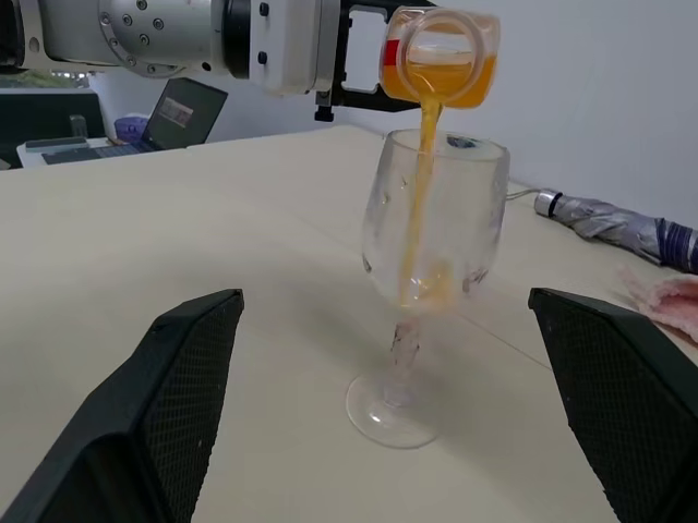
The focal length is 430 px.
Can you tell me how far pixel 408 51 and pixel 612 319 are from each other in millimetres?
159

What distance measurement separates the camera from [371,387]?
292mm

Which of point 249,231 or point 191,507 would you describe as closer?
point 191,507

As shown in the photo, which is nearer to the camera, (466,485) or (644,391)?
(644,391)

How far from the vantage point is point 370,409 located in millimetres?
276

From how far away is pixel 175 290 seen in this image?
37.0 cm

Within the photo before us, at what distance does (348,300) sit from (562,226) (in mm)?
353

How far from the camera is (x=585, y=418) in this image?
3.17 inches

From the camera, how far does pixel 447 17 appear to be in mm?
182

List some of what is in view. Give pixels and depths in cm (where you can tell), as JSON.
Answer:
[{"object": "glass", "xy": [429, 229]}, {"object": "bottle", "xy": [440, 67], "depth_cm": 19.1}]

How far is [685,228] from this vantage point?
0.477 m

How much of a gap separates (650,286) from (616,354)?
0.413 meters

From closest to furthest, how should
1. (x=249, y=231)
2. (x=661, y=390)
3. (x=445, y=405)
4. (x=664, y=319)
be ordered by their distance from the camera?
(x=661, y=390) → (x=445, y=405) → (x=664, y=319) → (x=249, y=231)

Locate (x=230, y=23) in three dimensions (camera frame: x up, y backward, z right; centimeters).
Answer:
(12.7, -22.6, -6.0)

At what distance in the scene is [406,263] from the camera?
0.675 feet

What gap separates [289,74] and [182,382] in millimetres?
161

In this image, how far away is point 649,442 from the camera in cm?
6.4

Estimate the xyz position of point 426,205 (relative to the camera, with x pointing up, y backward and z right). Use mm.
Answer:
(26, -191, 37)
